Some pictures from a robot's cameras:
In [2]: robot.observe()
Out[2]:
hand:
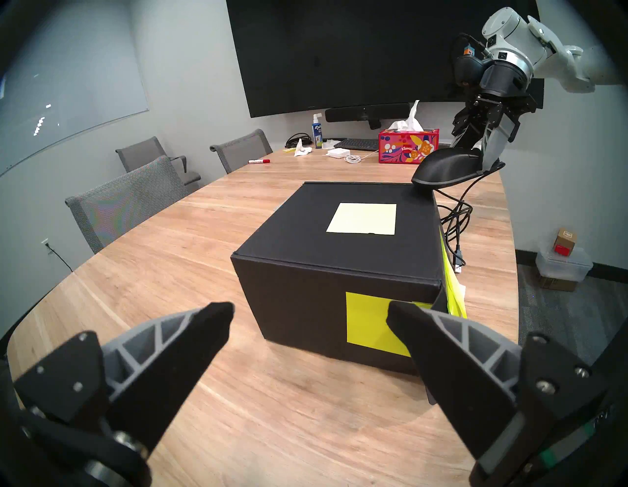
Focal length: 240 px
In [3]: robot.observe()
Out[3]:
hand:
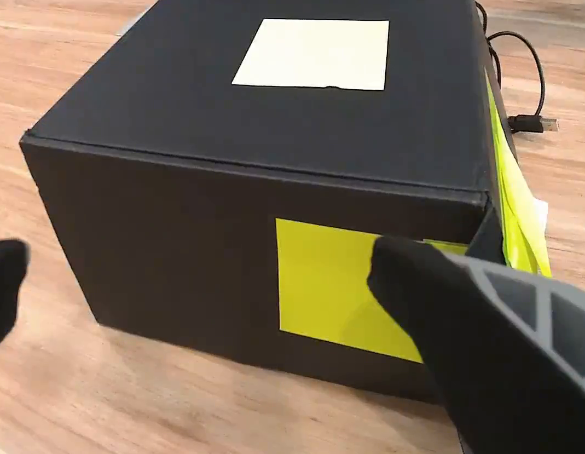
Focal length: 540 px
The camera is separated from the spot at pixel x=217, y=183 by 22 cm.
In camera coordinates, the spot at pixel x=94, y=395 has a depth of 32 cm.
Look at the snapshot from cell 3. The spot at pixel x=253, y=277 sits 26 cm from the camera.
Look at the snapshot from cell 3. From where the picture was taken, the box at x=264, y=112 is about 25 cm away.
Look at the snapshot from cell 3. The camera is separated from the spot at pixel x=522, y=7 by 65 cm.
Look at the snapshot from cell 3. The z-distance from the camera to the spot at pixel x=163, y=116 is 25 cm.
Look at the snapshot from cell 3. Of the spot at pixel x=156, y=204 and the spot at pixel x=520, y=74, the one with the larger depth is the spot at pixel x=520, y=74.
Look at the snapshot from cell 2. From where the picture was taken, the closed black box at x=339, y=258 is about 23 cm away.
